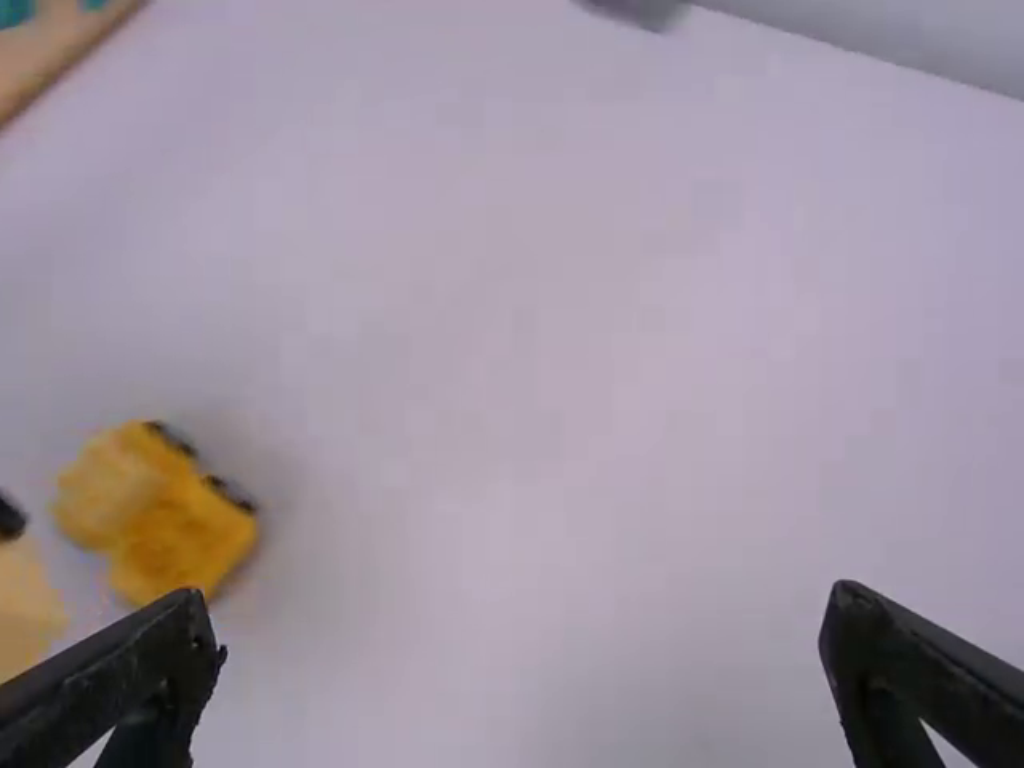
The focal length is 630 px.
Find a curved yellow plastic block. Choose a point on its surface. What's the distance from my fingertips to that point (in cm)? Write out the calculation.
Where the fingertips would meet: pixel (518, 621), depth: about 9.5 cm
Curved yellow plastic block: pixel (125, 468), depth: about 27.5 cm
Forward = object depth - fingertip depth = 27.5 - 9.5 = 18.0 cm
Right of the fingertips: about -17.2 cm
Down from the fingertips: about -0.1 cm
Straight-line distance = sqrt(forward^2 + right^2 + down^2) = sqrt(18.0^2 + (-17.2)^2 + (-0.1)^2) = 24.9 cm
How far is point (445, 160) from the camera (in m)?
0.366
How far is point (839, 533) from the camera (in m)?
0.249
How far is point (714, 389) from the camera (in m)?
0.282
